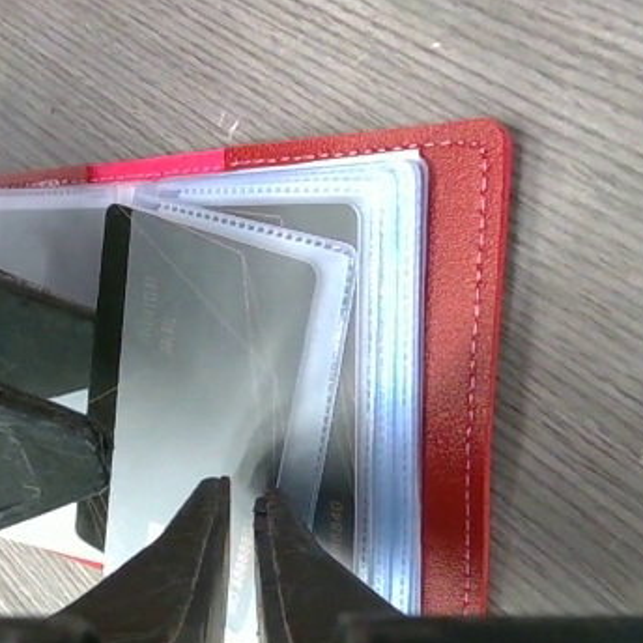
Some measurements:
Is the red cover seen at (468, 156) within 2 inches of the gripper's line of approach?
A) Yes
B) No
B
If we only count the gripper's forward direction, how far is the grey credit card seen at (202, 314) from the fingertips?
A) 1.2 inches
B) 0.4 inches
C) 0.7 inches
A
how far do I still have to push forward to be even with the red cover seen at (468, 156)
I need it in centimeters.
2.9 centimeters.
